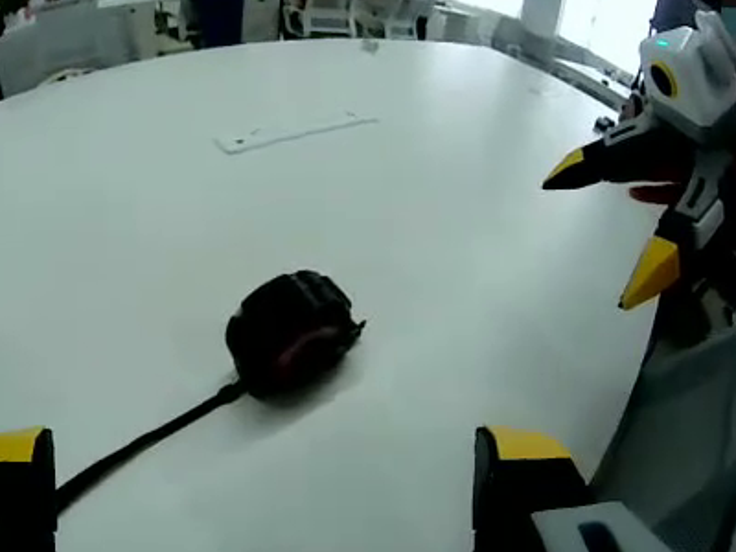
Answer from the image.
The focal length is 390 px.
What is the depth value of the spot at pixel (x=28, y=396)? (in mm)
=> 206 mm
In this photo, does the spot at pixel (x=501, y=333) lie less than 220 mm from the point the shot was taken from? Return a boolean.
=> False
The spot at pixel (x=105, y=102) or the spot at pixel (x=532, y=39), which one's closer?
=> The spot at pixel (x=105, y=102)
Depth reading at the spot at pixel (x=363, y=536)? (in mm)
=> 217 mm
